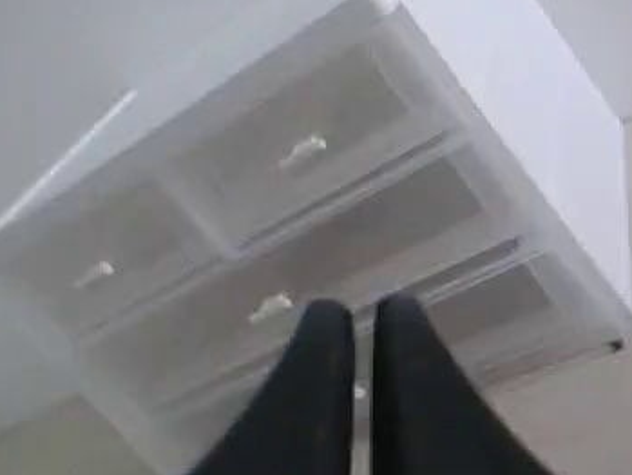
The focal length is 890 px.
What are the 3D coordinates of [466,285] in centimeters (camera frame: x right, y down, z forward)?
(8.5, 2.7, 50.9)

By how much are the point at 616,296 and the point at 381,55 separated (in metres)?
0.19

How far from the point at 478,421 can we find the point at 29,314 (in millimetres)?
582

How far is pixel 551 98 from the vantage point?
569 millimetres

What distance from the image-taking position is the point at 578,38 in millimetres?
663

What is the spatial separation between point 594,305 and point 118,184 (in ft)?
0.92

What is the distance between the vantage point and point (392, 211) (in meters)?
0.50

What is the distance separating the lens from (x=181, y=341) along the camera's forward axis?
0.60m

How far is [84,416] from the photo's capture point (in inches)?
39.91

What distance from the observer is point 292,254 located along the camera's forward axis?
536mm

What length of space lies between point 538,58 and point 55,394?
2.429 ft

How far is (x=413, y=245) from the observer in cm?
50.8

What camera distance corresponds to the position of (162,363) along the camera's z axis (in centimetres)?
62.4

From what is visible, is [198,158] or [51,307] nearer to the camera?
[198,158]

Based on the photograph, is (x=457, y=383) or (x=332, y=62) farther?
(x=332, y=62)

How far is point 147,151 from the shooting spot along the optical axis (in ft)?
1.66

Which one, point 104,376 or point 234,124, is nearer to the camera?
point 234,124

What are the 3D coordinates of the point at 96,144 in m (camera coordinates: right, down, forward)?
(-0.154, -0.066, 0.635)

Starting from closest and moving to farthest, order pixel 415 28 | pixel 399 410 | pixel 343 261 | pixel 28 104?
pixel 399 410 < pixel 415 28 < pixel 343 261 < pixel 28 104

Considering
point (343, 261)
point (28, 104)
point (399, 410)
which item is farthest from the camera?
point (28, 104)

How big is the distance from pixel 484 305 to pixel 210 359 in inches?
7.53

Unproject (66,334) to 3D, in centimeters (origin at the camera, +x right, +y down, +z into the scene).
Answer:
(-16.8, 6.4, 63.1)

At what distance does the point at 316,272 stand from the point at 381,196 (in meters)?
0.07
